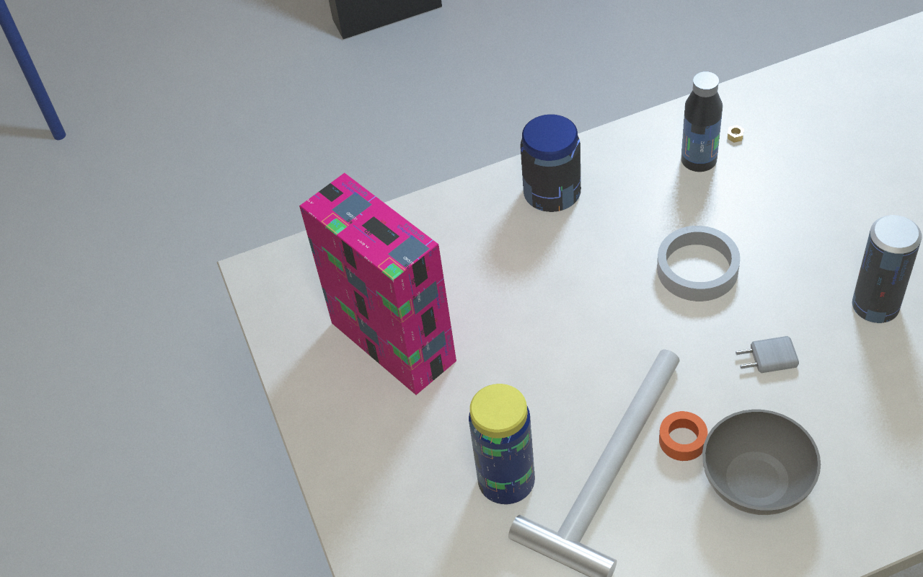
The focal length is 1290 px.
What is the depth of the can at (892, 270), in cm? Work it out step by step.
Real span ≈ 5.2 cm
Opposite edges: (862, 262), (910, 275)
Apparent span = sqrt((910 - 862)^2 + (275 - 262)^2) = 50 px
Depth = focal length * real span / apparent span = 1290 * 5.2 / 50 = 134.2 cm
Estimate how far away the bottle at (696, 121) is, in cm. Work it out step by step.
Real span ≈ 4.5 cm
Opposite edges: (683, 120), (721, 123)
Apparent span = sqrt((721 - 683)^2 + (123 - 120)^2) = 38 px
Depth = focal length * real span / apparent span = 1290 * 4.5 / 38 = 152.8 cm
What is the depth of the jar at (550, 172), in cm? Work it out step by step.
Real span ≈ 12.1 cm
Opposite edges: (549, 114), (551, 211)
Apparent span = sqrt((551 - 549)^2 + (211 - 114)^2) = 97 px
Depth = focal length * real span / apparent span = 1290 * 12.1 / 97 = 160.9 cm
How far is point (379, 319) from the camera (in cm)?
139.2
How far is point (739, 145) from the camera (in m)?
1.649
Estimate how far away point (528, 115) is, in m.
2.825
